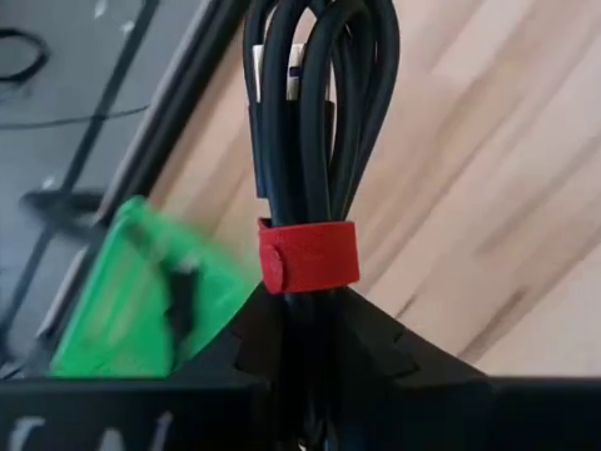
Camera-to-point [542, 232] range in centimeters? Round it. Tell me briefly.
Approximately 22 centimeters.
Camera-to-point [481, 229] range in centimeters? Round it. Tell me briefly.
Approximately 23 centimeters.
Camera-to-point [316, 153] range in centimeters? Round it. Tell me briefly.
Approximately 8 centimeters.
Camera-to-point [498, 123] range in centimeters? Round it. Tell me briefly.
Approximately 23 centimeters.
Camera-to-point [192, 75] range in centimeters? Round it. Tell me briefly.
Approximately 28 centimeters.
